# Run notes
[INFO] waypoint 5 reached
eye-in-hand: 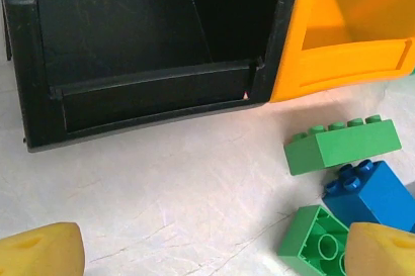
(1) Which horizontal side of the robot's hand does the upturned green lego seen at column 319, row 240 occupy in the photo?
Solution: Right.
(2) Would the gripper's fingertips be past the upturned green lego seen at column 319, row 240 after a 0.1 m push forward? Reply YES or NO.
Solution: YES.
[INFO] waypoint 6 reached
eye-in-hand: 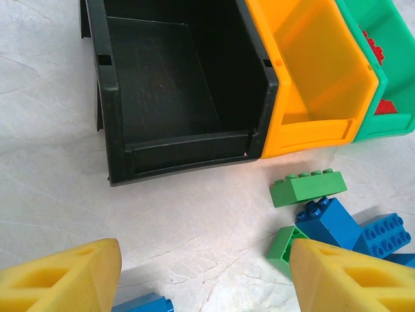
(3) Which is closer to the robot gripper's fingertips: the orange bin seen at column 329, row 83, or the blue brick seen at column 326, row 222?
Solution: The blue brick.
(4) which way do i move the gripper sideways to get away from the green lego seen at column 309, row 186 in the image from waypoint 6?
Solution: Left.
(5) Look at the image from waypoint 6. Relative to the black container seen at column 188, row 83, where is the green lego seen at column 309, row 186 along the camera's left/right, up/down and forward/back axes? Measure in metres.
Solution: Right 0.107 m, down 0.098 m, back 0.027 m.
